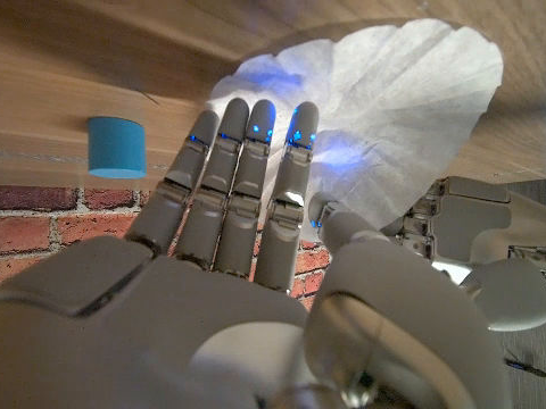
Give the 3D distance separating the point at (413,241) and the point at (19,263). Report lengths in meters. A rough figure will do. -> 0.62 m
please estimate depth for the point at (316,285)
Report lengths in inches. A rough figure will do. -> 34 in
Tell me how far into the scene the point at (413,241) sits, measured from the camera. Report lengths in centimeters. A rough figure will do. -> 22 cm
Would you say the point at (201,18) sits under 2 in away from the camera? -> no
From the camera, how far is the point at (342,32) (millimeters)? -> 108 mm
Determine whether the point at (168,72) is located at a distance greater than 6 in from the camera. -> no
